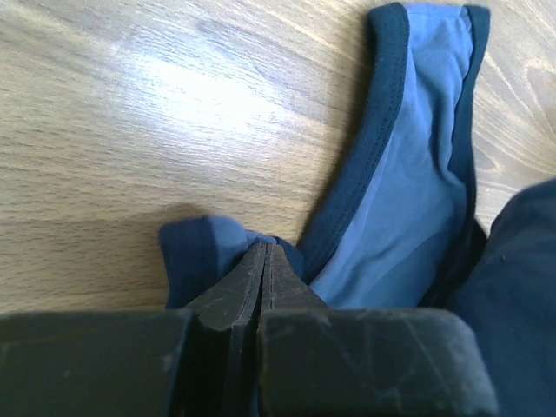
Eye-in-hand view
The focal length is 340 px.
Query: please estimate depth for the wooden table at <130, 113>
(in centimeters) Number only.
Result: 10.2
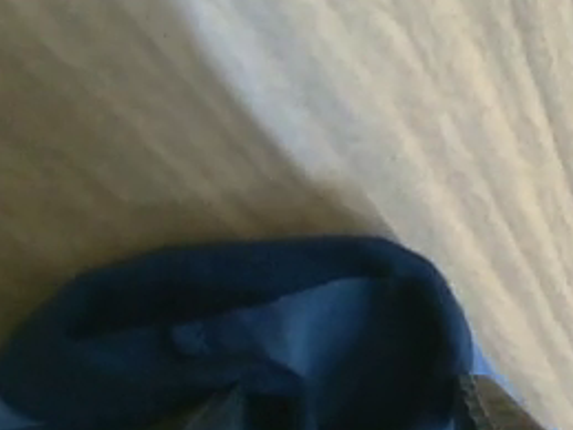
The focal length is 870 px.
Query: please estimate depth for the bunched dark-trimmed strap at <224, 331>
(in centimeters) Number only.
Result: 13.5
